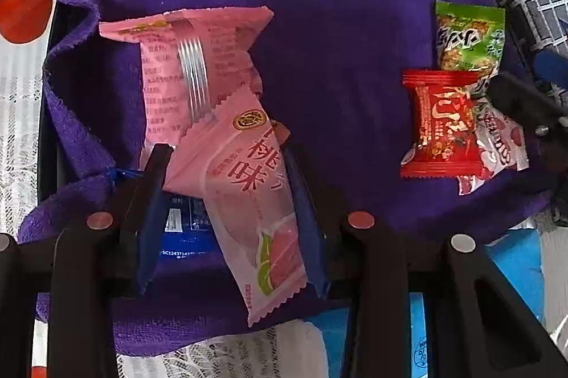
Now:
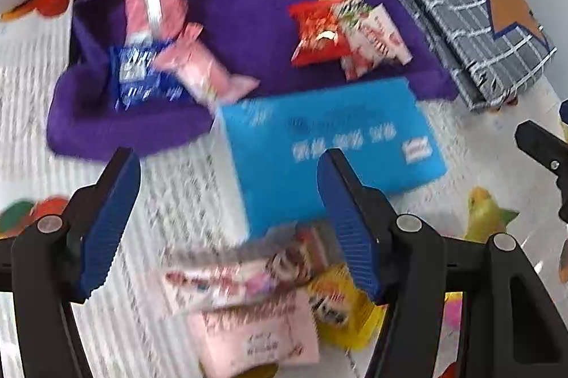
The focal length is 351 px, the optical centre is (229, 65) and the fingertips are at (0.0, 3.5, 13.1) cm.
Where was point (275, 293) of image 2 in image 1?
out of view
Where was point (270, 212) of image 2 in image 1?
out of view
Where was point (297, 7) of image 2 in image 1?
[416, 77]
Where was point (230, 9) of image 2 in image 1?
[320, 65]
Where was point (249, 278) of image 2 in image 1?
out of view
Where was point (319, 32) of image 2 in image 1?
[444, 127]
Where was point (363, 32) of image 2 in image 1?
[487, 126]
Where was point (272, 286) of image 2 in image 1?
out of view
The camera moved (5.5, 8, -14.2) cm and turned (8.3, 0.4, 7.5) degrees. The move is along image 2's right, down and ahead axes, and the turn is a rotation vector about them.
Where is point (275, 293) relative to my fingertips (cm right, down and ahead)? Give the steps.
Same point in image 1: out of view, so can't triangulate
Estimated depth ~ 19.0 cm
Right of the camera ~ 3.0 cm
Down from the camera ~ 14.6 cm
Offset = (right, down, depth) - fingertips = (3.0, 14.6, 19.0) - (0.0, 3.5, 13.1) = (3.0, 11.1, 5.9) cm
Would closing now pinch that exact spot? no
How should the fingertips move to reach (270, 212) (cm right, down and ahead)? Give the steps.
Same point in image 1: out of view, so can't triangulate
Estimated depth ~ 18.5 cm
Right of the camera ~ 2.3 cm
Down from the camera ~ 8.2 cm
Offset = (right, down, depth) - fingertips = (2.3, 8.2, 18.5) - (0.0, 3.5, 13.1) = (2.3, 4.7, 5.4) cm
Would closing now pinch that exact spot? no
